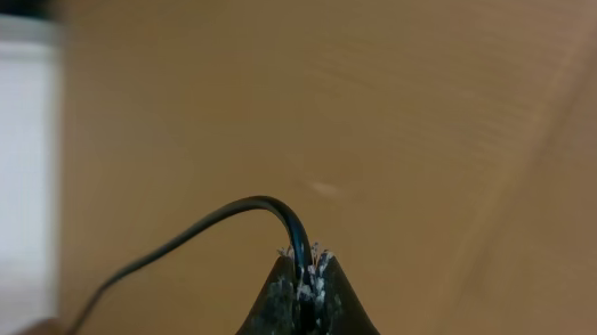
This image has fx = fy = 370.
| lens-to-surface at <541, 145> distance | 21 centimetres. |
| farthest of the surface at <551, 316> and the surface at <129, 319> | The surface at <129, 319>. |
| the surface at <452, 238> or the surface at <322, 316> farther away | The surface at <452, 238>. |
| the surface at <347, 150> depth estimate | 26 centimetres. |
